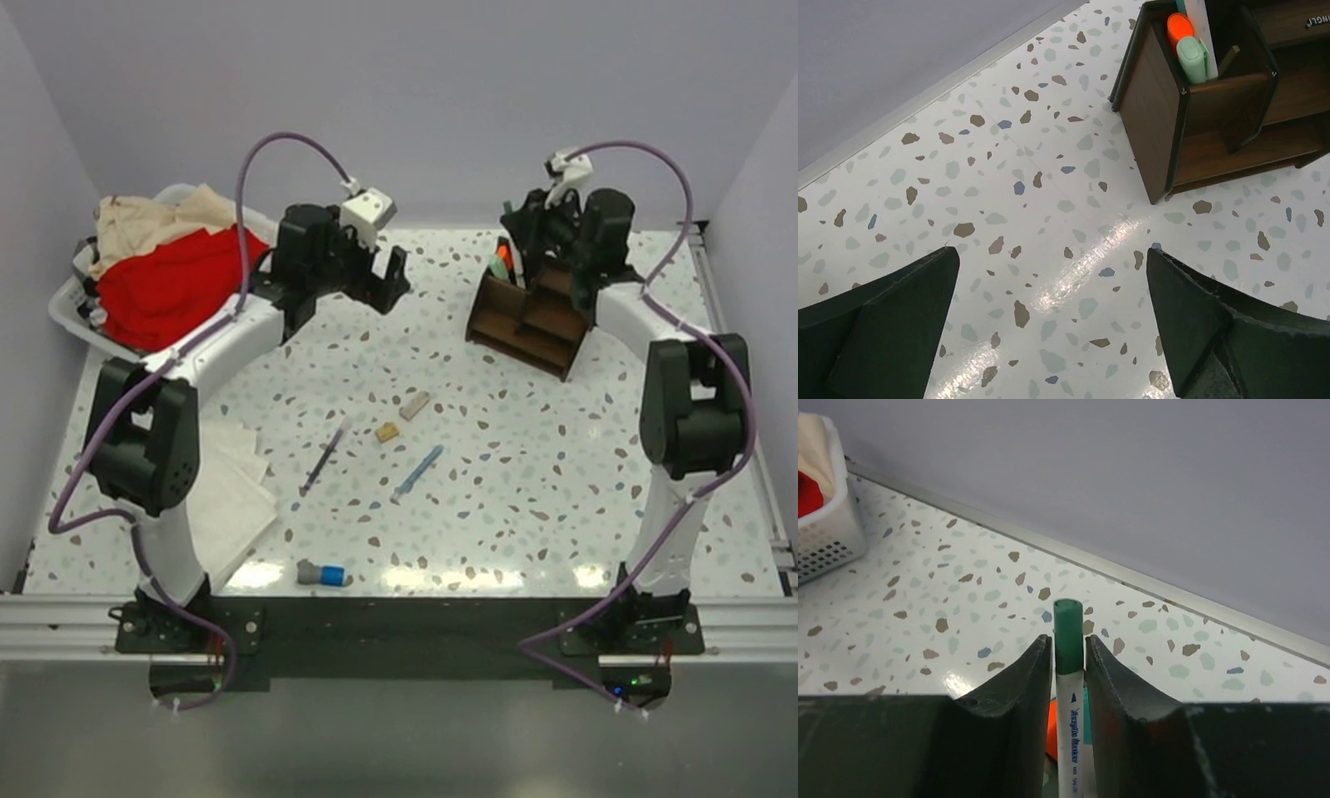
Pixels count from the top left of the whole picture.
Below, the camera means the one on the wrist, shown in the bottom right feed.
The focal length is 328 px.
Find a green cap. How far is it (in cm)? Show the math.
Location: (1067, 619)
Edges: (1067, 598), (1069, 673)
Span in pixels = √((1069 − 1067)² + (673 − 598)²) = 75 px
Real span ≈ 3.1 cm
Depth = focal length × real span ÷ span in pixels = 328 × 3.1 ÷ 75 = 13.6 cm
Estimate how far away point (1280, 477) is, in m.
0.24
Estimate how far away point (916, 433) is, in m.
0.46
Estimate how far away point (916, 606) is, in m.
0.42
